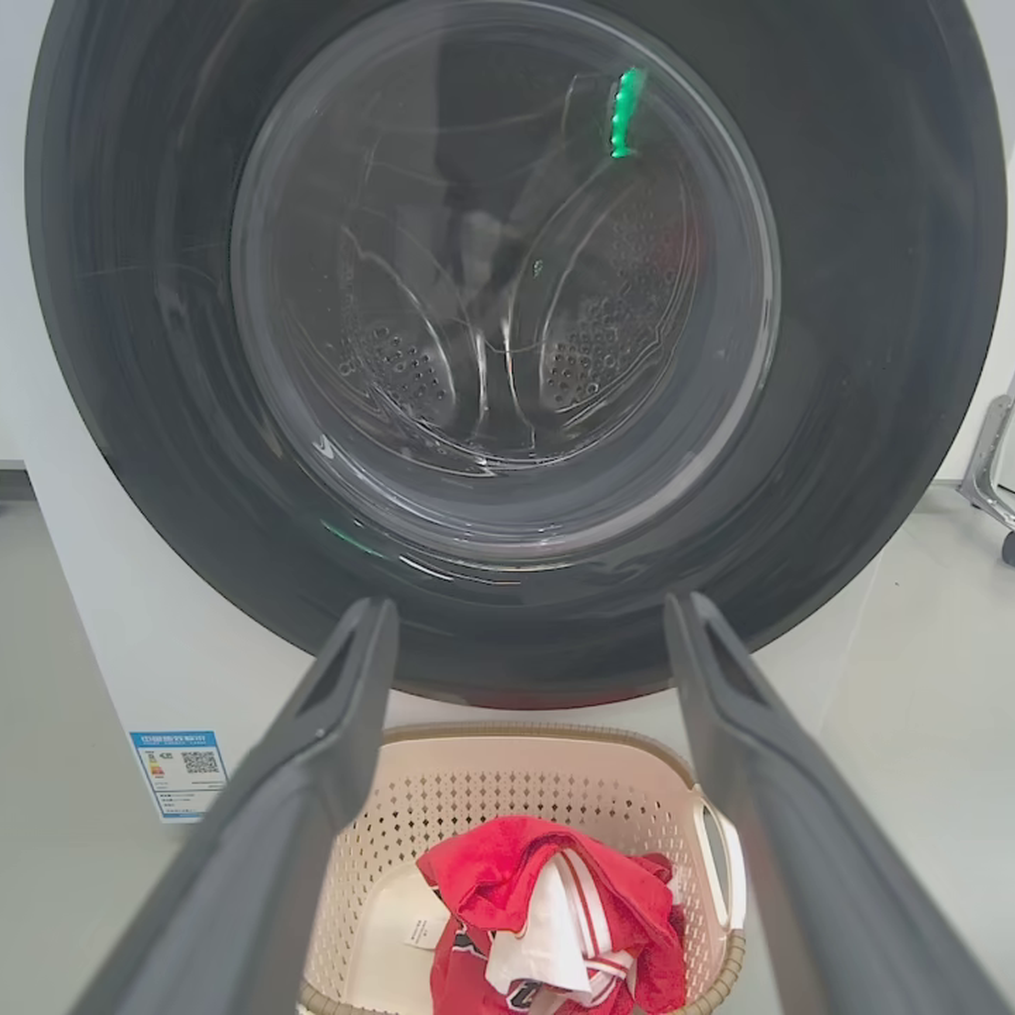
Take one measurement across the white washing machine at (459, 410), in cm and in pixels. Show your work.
True size: about 53.7 cm
Opposite edges: (14, 410), (966, 410)
Apparent size = 966 - 14 = 952 px
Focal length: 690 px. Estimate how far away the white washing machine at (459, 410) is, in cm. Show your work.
Distance = focal length * true size / apparent size = 690 * 53.7 / 952 = 38.9 cm
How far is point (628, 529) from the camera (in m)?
0.432
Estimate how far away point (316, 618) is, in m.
0.452
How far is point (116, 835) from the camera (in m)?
0.532
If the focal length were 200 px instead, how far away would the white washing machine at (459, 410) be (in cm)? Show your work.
Distance = focal length * true size / apparent size = 200 * 53.7 / 952 = 11.3 cm
